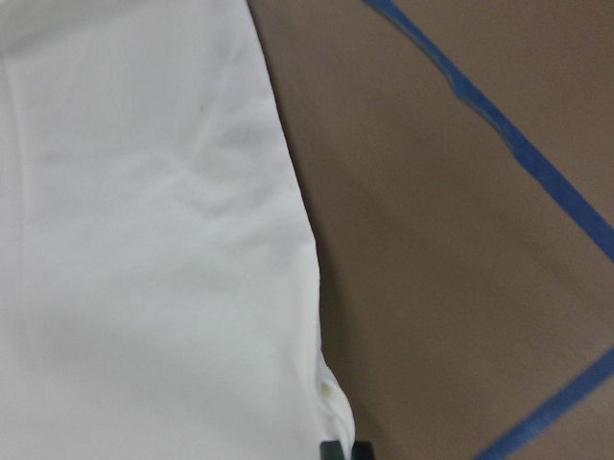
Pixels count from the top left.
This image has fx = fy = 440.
(1) Is the spot at pixel x=287, y=141 less than 30cm from the camera? True or false?
Solution: True
(2) i need the depth for the spot at pixel x=66, y=94
In centimetres, please. Digits only.
Solution: 22.6
(3) Using depth, how far is the spot at pixel x=59, y=218 from the spot at pixel x=32, y=424, in centimetres? Digits only.
Solution: 10.8
(4) How much distance separates the camera from the spot at pixel x=449, y=367, in centimetres? Digits only.
Solution: 21.0
